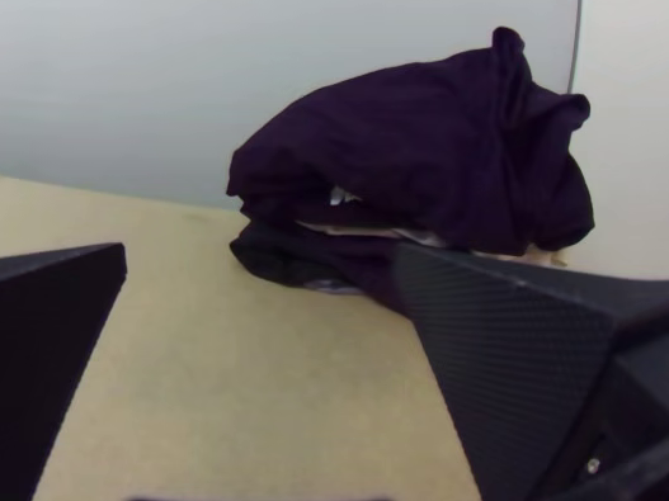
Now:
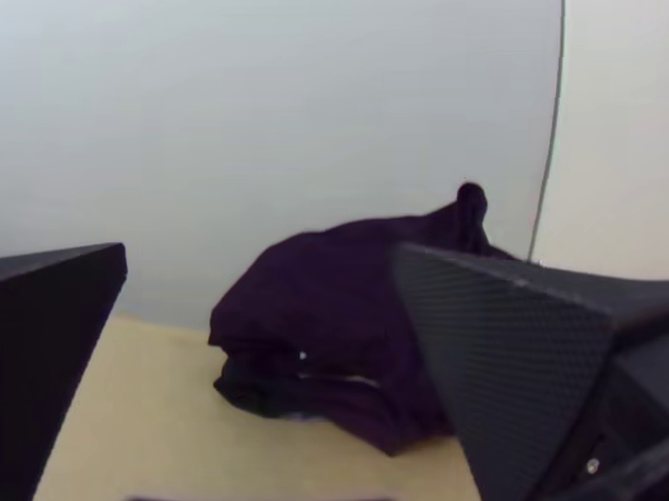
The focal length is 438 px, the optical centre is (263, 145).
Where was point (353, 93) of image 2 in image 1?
out of view
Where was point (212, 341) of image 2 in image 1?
[230, 191]
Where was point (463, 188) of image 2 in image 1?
[498, 31]
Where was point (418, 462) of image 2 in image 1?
hidden
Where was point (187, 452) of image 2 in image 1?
[197, 315]
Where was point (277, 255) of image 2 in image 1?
[304, 100]
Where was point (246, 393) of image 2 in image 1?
[268, 257]
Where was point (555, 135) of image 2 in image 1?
[578, 46]
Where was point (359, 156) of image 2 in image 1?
[385, 43]
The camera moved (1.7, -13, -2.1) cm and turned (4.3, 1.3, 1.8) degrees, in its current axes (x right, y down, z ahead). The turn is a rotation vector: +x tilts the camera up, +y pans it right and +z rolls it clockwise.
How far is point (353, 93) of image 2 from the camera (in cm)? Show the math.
Match in image 1: out of view, so can't triangulate
Estimated depth ~ 65.7 cm
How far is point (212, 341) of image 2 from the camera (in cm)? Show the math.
Match in image 1: (230, 191)
Lens distortion: too large to triangulate
Estimated depth ~ 41.2 cm
